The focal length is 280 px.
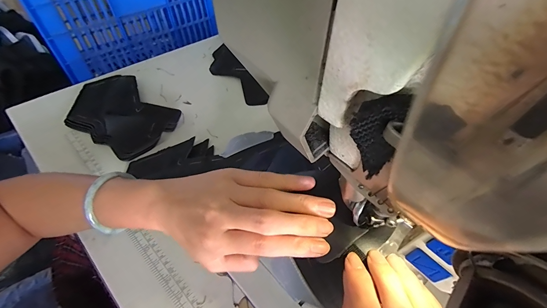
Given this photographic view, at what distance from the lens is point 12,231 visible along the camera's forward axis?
293mm

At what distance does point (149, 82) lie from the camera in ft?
1.910

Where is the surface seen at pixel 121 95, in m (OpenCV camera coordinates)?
(-0.284, -0.109, 0.531)

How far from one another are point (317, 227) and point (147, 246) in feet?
0.907

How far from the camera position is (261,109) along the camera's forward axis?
0.560m

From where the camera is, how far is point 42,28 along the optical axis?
64.1cm

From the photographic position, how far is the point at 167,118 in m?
0.503

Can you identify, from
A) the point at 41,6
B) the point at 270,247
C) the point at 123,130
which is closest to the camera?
the point at 270,247

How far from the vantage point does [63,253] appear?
1.437ft

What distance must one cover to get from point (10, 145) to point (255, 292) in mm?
726

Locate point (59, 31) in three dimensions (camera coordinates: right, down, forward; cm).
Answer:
(-50.2, -28.6, 66.8)

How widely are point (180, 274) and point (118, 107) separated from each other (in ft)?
1.065

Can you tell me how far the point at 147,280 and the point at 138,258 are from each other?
0.104 feet

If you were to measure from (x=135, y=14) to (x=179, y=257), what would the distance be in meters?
0.675

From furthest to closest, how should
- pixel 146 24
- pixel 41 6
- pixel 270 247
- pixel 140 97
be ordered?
pixel 146 24
pixel 41 6
pixel 140 97
pixel 270 247

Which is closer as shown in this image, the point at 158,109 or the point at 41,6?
the point at 158,109

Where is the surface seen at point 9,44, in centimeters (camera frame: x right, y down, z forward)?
(-74.2, -30.8, 80.3)

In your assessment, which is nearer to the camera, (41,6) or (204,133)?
(204,133)

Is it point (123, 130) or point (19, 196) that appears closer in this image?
point (19, 196)

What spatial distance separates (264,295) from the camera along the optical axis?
348 mm

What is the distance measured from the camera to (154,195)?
256mm

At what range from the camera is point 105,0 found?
0.702 metres

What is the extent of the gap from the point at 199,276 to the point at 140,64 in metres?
0.487
